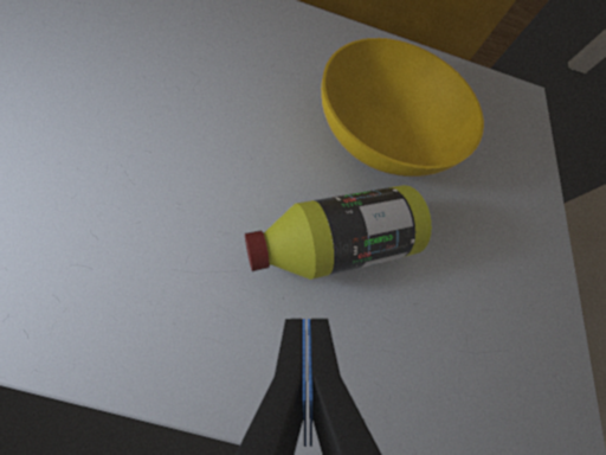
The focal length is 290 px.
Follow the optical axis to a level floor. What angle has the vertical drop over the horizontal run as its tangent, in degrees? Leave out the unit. 65
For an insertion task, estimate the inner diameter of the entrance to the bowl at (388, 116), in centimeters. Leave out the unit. 16
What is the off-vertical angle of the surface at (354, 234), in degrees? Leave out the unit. 68
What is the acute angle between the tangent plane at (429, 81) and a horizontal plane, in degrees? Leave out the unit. 61
